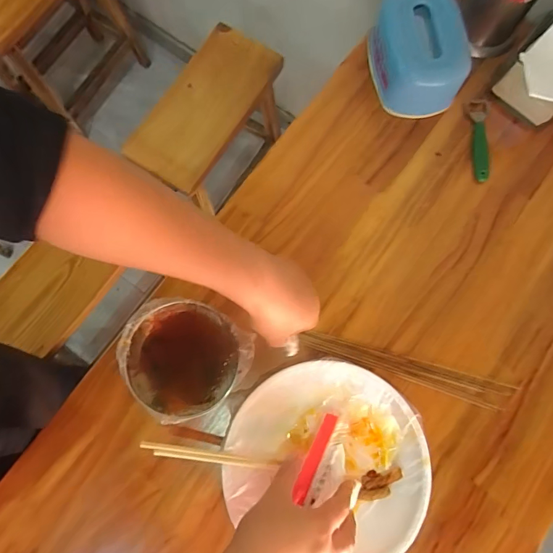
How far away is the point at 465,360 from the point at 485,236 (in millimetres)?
185

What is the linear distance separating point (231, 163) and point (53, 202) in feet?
3.99

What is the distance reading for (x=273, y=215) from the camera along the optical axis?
1.878 feet

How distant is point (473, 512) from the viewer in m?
0.51

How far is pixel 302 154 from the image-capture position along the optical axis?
0.59 meters

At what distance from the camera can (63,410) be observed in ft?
1.73

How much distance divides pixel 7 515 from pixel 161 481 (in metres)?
0.20

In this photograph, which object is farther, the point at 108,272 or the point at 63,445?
the point at 108,272

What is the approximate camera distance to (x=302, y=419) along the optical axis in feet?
1.69

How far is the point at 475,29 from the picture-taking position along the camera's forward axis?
62.8cm

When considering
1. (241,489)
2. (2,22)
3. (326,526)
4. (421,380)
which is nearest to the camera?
(326,526)

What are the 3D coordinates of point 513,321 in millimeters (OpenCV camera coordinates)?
(336, 63, 556)

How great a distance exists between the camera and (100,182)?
0.978 ft

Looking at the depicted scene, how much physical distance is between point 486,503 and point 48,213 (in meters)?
0.60

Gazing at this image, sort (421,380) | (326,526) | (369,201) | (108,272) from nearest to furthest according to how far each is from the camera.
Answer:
1. (326,526)
2. (421,380)
3. (369,201)
4. (108,272)

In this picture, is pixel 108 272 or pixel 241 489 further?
pixel 108 272

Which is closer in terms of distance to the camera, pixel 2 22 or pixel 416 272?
pixel 416 272

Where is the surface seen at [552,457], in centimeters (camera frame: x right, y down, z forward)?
(36.3, 23.8, 51.6)

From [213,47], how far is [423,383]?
90.3 centimetres

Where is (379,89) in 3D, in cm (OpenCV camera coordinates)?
(15.9, -28.7, 60.2)

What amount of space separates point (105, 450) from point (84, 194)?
14.47 inches

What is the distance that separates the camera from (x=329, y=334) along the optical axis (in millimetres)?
546

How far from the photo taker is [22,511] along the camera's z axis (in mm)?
498
